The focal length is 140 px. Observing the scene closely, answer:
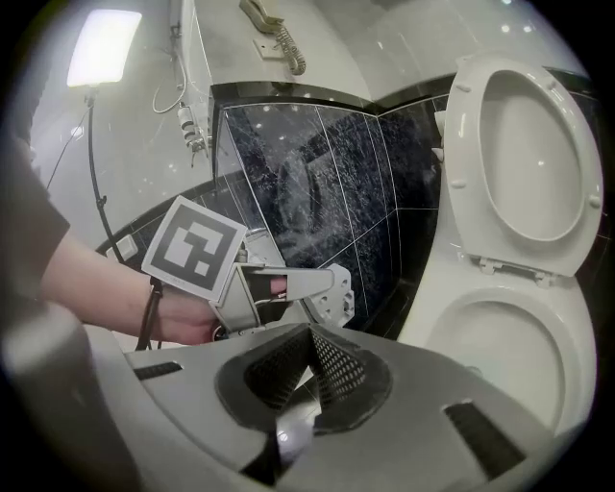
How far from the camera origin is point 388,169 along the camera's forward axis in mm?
515

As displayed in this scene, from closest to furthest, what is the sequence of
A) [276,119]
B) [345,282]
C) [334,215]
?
1. [345,282]
2. [276,119]
3. [334,215]

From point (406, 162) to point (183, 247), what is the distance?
0.690 m

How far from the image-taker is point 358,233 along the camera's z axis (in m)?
0.450

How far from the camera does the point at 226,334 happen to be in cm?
11.1

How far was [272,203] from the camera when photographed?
0.905ft

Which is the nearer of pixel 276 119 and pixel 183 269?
pixel 183 269

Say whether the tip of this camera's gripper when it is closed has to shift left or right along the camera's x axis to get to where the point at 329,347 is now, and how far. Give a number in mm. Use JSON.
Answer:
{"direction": "right", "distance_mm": 18}

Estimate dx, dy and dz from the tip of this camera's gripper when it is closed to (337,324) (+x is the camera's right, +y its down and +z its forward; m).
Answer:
(0.052, 0.071, 0.112)

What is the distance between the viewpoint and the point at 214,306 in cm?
9.1

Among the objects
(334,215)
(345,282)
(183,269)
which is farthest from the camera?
(334,215)

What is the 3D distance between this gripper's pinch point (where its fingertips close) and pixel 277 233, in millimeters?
213

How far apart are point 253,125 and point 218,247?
0.886 feet

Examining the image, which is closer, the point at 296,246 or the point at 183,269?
the point at 183,269

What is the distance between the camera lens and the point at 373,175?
0.455 meters

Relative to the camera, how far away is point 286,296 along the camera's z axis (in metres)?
0.138

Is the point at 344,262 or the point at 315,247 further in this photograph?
the point at 344,262

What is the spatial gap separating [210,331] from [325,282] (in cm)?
13.2

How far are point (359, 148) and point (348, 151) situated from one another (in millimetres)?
66

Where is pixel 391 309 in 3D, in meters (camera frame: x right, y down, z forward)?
(0.402, 0.306, 0.630)

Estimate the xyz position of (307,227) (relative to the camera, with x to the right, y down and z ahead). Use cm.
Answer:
(-0.7, -4.8, 33.2)

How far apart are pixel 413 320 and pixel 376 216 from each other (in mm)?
389

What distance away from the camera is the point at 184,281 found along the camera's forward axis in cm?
8.2

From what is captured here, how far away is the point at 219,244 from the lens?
99 mm

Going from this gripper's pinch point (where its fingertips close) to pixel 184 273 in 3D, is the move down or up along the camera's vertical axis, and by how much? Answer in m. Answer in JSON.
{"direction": "up", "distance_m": 0.035}

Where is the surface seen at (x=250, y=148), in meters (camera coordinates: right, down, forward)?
(-0.112, -0.187, 0.229)

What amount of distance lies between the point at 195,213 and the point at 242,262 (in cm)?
5.4
